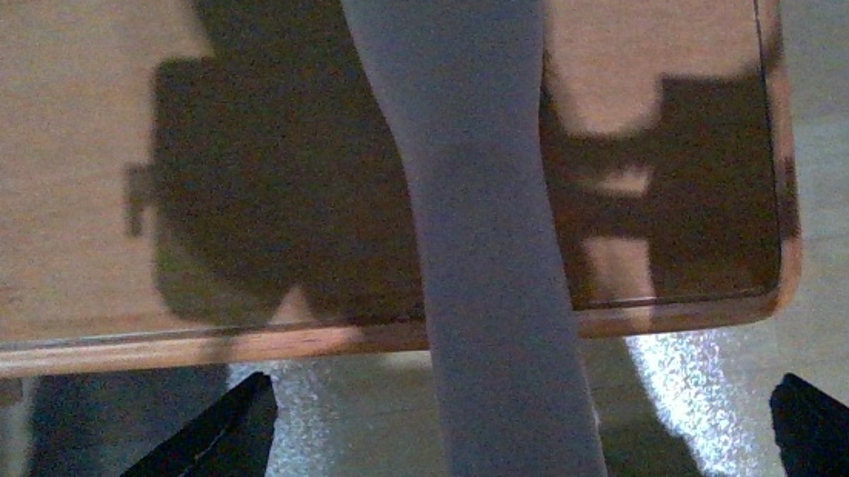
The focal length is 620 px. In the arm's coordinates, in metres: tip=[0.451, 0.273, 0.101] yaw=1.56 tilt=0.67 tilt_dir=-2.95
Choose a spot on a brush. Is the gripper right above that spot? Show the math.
Brush: at (462, 190)
Spot straight below the gripper: (517, 396)
Gap right in the image ≈ -0.011 m
Gap up in the image ≈ 0.037 m
Image right, in the arm's axes = (cos(yaw), sin(yaw)) = (cos(1.56), sin(1.56)) = (0.011, 1.000)
Image up, in the arm's axes = (-sin(yaw), cos(yaw)) = (-1.000, 0.011)
Move = gap right · image right + gap up · image up = -0.011 · (0.011, 1.000) + 0.037 · (-1.000, 0.011) = (-0.037, -0.011) m
New position = tip + move = (0.451, 0.273) + (-0.037, -0.011) = (0.414, 0.262) m
Distance to move = √((-0.037)² + (-0.011)²) = 0.039 m
Lined up (within 0.02 m)? 0.039 ≥ 0.02, so no
